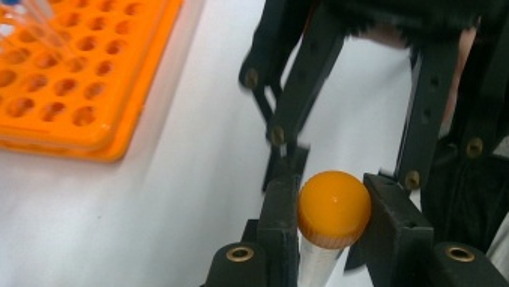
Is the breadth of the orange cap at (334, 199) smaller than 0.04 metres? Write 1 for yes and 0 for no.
1
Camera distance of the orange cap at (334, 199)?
3.2 inches
